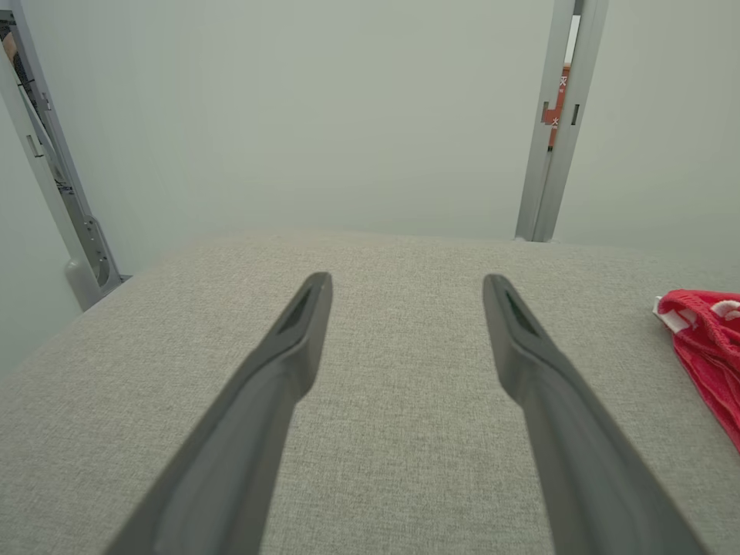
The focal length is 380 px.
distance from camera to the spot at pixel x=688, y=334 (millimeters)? 259 mm
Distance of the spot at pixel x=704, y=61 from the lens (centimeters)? 54.7 cm
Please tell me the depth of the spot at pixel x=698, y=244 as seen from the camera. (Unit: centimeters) 70.3 cm
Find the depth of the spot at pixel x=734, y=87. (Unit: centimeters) 55.8 cm
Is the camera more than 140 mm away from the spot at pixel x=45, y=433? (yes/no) Yes
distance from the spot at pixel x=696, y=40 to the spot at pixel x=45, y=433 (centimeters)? 91.8 cm
